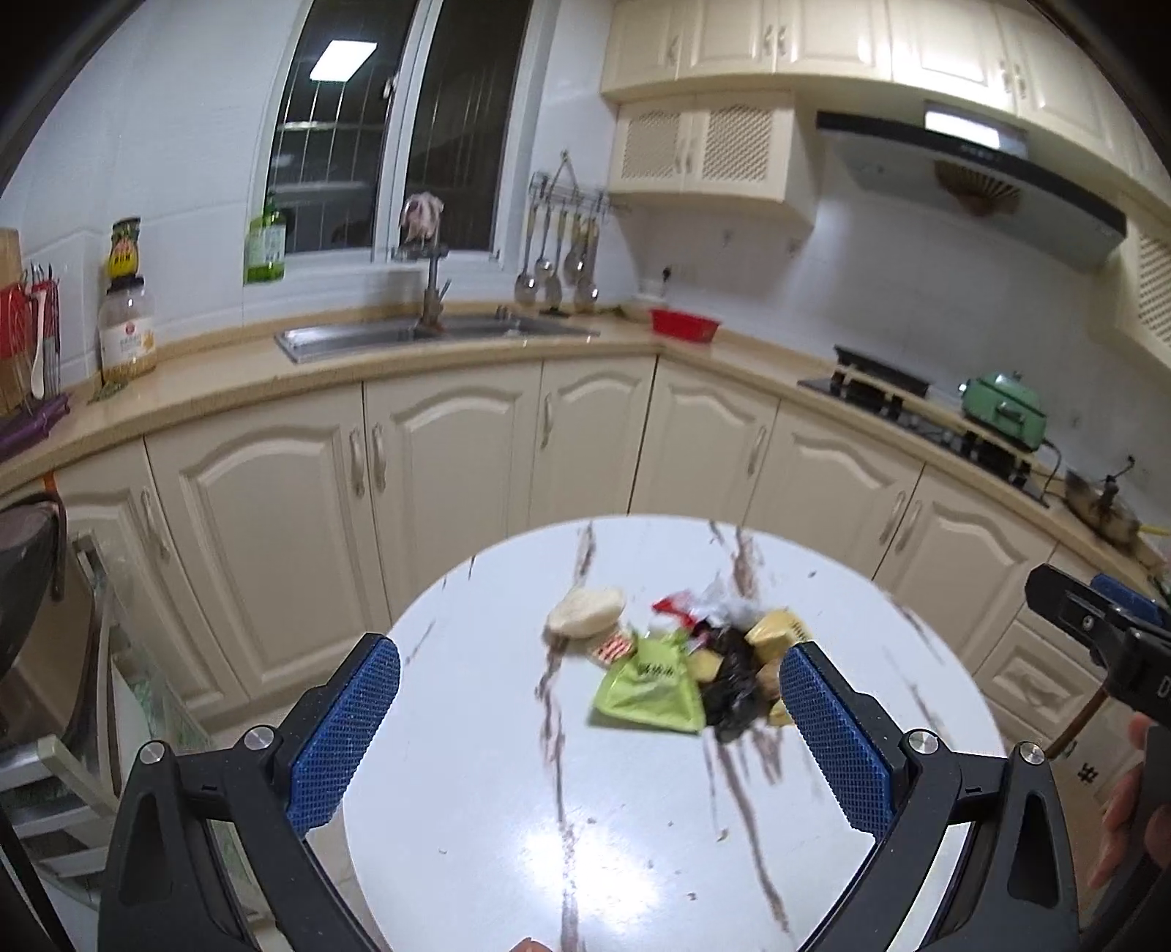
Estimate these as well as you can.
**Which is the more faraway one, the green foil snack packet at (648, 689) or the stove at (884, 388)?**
stove

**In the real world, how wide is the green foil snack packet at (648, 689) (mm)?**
66

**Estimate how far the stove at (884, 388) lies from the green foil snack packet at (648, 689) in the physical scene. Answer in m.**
1.172

